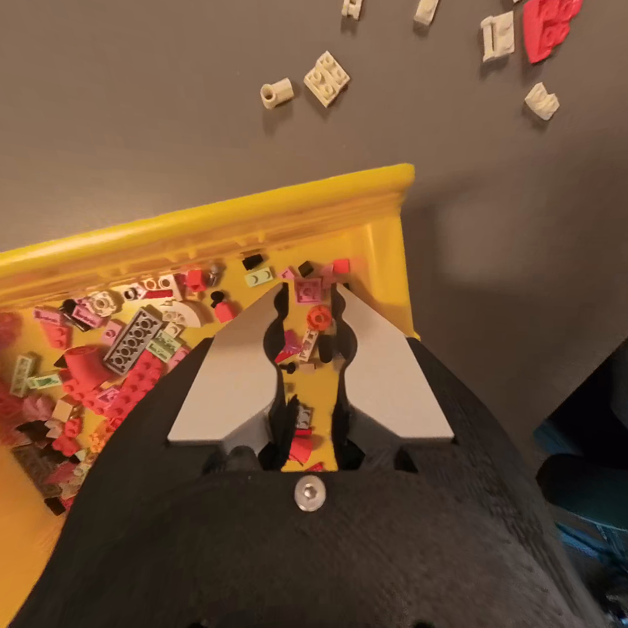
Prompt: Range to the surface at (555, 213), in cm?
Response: Maybe 15.6 cm.

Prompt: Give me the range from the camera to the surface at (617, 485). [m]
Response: 0.304 m or so.

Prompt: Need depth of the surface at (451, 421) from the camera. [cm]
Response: Around 6.8 cm.

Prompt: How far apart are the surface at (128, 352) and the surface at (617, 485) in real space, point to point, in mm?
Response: It comes to 519 mm.

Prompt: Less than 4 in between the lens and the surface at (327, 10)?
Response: No

